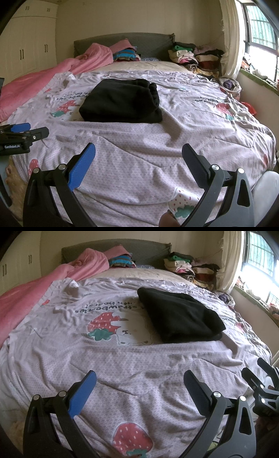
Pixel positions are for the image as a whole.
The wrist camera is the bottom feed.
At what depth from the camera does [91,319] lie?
272 mm

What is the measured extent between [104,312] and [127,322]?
0.277 feet

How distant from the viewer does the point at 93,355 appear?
0.585ft

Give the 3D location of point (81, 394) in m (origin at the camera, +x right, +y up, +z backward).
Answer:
(-0.049, -0.043, -0.073)

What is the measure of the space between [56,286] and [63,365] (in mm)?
624

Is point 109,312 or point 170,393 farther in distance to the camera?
point 109,312

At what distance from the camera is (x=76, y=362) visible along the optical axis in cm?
16.3

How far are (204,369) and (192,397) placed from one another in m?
0.125

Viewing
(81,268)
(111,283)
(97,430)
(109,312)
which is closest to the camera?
(97,430)

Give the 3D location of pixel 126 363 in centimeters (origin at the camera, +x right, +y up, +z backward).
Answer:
(-2.1, -3.5, -17.5)

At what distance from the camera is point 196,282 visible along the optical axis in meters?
1.403

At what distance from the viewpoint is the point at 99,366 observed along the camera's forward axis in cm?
16.3

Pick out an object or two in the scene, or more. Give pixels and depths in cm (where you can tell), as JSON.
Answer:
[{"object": "lilac strawberry-print quilt", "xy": [111, 360], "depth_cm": 17.5}, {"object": "pink blanket", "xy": [35, 290]}, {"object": "folded black garment", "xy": [177, 316], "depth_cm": 21.3}, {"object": "grey headboard", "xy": [139, 250], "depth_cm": 143.0}]

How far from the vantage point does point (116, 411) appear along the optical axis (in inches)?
4.89

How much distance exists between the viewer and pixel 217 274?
1.286 metres

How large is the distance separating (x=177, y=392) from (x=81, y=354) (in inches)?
6.99

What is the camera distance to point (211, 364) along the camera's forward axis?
18.6 centimetres

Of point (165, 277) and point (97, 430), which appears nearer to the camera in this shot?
point (97, 430)
